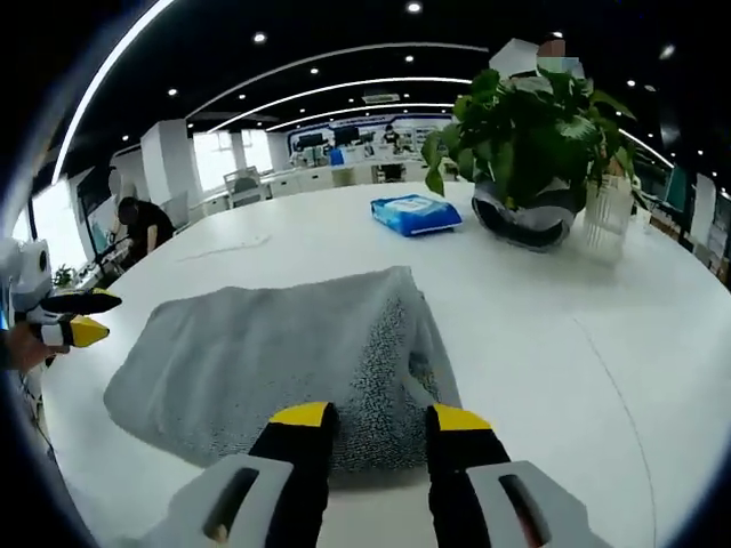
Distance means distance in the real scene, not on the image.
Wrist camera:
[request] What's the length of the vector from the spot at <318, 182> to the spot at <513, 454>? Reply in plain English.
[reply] About 107.1 in, straight-line.
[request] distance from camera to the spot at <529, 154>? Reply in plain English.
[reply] Its depth is about 8.3 in.
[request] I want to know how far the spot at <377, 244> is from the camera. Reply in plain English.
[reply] I'd say 14.1 in.
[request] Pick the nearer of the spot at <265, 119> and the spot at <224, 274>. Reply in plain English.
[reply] Closer: the spot at <224, 274>
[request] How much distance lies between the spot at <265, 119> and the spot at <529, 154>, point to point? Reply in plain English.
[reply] Just about 272.5 in.
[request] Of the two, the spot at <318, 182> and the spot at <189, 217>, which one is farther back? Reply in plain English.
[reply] It would be the spot at <318, 182>.
